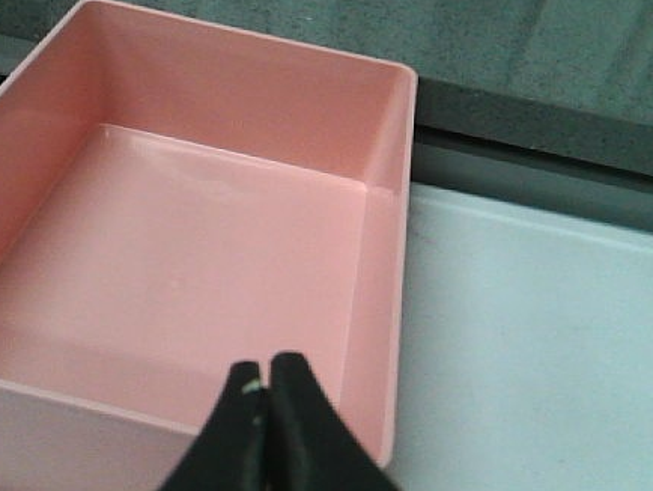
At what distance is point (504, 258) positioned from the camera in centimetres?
54.6

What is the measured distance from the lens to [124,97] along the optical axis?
1.783 feet

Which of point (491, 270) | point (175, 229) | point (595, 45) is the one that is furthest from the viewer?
point (595, 45)

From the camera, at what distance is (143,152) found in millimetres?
546

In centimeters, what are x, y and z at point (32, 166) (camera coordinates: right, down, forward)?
(-18.8, -5.0, 45.9)

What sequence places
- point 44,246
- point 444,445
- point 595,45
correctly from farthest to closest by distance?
point 595,45
point 44,246
point 444,445

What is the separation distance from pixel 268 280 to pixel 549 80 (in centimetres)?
25.6

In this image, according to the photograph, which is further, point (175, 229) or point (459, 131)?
point (459, 131)

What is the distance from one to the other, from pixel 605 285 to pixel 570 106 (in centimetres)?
12.8

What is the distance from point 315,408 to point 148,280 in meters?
0.375

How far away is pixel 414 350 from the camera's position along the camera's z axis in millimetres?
465

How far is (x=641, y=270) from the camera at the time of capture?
56.8cm

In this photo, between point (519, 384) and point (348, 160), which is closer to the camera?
point (519, 384)

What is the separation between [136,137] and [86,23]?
9.4 centimetres

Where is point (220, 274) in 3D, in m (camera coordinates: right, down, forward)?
(-0.068, 0.019, 0.472)

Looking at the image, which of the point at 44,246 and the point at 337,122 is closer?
the point at 44,246

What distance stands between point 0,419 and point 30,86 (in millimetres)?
226

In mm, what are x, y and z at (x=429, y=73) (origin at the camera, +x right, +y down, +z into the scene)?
(73, -122, 528)

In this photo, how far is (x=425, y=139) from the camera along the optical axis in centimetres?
56.8

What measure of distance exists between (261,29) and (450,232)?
0.203 meters

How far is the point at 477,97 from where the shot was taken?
0.528 meters

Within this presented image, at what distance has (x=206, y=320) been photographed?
1.449 ft

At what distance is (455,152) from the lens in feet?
1.873
